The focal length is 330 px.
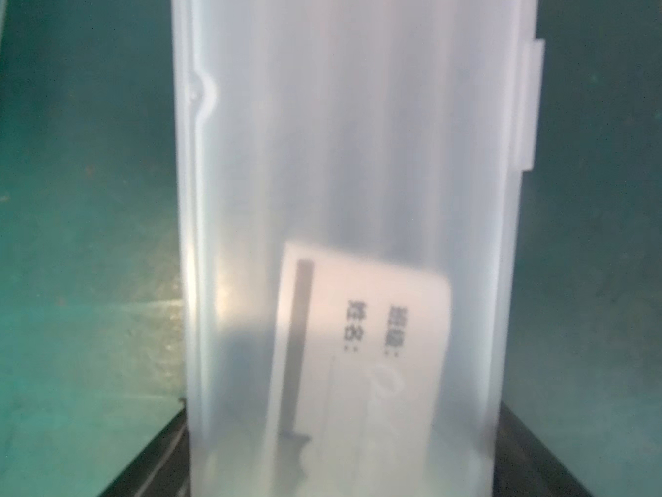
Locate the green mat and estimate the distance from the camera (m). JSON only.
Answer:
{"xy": [648, 215], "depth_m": 0.091}

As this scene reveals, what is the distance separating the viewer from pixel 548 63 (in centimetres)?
8.5

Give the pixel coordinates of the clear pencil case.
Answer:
(341, 128)

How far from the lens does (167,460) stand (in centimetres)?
7.6

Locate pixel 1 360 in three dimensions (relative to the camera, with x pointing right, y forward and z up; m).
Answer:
(-0.093, 0.092, -0.029)

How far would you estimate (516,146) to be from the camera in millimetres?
87

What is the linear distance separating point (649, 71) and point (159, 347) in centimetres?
14.7

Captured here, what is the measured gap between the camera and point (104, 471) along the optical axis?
0.097 meters

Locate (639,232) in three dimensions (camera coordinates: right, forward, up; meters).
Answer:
(0.084, 0.091, 0.004)

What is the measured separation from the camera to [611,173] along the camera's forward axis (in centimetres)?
8.9

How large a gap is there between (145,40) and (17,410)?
103 millimetres

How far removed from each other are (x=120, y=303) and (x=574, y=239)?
0.125 meters

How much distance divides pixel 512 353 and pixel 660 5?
0.298ft

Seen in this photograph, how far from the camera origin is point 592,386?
0.097 meters

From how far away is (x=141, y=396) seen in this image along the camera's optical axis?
9.4cm

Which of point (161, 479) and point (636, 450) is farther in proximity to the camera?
point (636, 450)

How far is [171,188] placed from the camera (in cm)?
8.7
